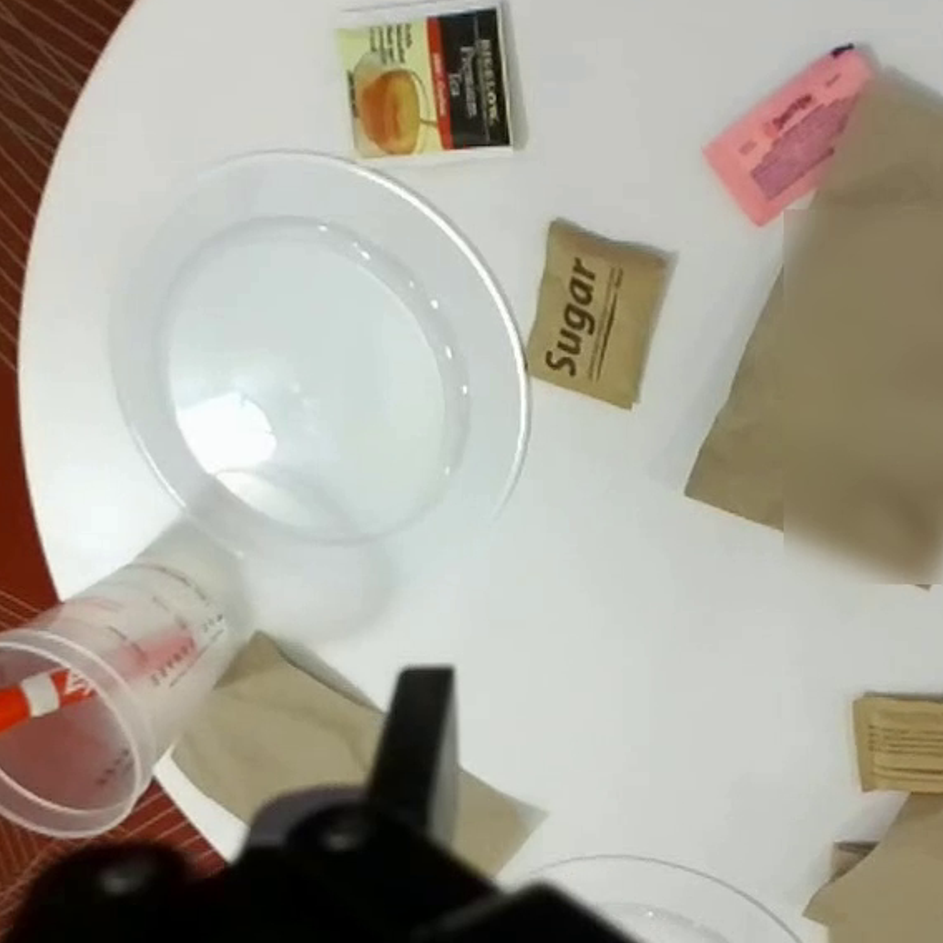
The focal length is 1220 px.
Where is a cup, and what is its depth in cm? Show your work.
Position in the image: (67, 699)
Opposite edges: (51, 608), (150, 776)
Apparent size = √((150 − 51)² + (776 − 608)²) = 195 px
True size ≈ 8.2 cm
Distance from the camera = focal length × true size ÷ apparent size = 1220 × 8.2 ÷ 195 = 51.3 cm
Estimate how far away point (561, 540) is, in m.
0.52
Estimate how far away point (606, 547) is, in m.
0.52
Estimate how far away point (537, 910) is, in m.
0.10
